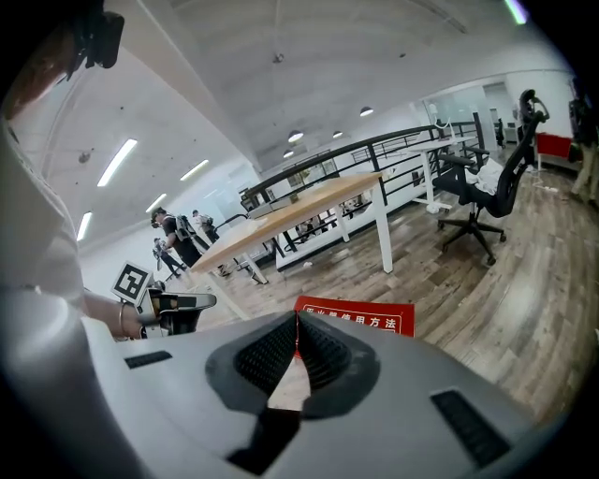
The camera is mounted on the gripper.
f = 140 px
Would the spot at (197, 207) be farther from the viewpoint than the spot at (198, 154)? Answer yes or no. Yes.
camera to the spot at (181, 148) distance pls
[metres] About 3.16 metres.
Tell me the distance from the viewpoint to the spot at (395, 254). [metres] About 1.12 metres.
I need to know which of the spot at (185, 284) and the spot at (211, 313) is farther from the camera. The spot at (185, 284).
